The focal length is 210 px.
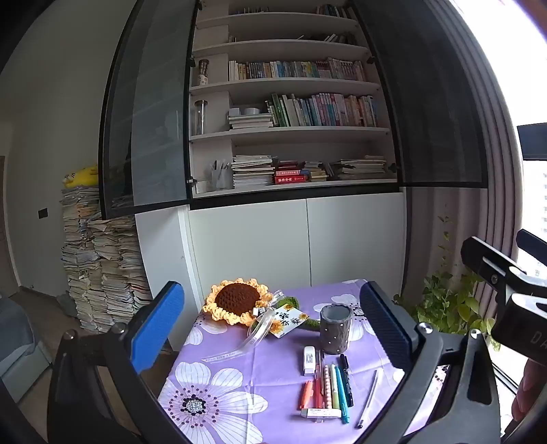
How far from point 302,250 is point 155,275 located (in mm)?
685

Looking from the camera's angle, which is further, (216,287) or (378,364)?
(216,287)

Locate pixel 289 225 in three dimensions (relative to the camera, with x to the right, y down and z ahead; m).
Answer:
(0.062, 0.008, 0.896)

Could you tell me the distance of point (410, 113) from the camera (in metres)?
0.733

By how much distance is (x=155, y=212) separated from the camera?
0.790 meters

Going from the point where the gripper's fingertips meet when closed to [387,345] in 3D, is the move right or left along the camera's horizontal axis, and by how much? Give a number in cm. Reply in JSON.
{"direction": "right", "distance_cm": 5.1}

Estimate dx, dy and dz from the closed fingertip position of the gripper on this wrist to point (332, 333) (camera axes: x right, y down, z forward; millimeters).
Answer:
(117, 187, 240)

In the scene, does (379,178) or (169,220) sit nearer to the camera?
(169,220)

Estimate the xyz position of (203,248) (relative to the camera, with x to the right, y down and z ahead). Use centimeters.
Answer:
(-31.4, 11.3, 89.1)

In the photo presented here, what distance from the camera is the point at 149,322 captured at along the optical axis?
0.238 feet

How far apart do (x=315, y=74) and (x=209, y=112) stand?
0.626 meters

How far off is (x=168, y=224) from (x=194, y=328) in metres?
0.470

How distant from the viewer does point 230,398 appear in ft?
0.895

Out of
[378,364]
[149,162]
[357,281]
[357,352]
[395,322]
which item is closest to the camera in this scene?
[395,322]

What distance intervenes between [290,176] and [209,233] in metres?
0.429

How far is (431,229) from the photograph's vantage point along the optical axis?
2.625ft

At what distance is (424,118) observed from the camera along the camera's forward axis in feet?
2.153

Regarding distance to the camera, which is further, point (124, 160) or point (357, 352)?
point (124, 160)

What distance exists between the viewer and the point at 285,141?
1102mm

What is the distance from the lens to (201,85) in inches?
31.85

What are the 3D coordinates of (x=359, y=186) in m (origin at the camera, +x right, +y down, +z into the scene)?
(0.395, -0.170, 0.914)

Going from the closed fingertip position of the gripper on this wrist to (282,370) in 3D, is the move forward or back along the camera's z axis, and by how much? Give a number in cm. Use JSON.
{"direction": "forward", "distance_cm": 22.0}

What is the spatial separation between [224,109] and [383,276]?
3.810 ft

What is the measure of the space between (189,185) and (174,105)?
0.365m

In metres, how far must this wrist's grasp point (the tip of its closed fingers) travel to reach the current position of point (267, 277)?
0.824

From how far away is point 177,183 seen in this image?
0.764m

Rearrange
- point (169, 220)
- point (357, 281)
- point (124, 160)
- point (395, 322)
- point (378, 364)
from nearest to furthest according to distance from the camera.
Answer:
1. point (395, 322)
2. point (378, 364)
3. point (124, 160)
4. point (357, 281)
5. point (169, 220)
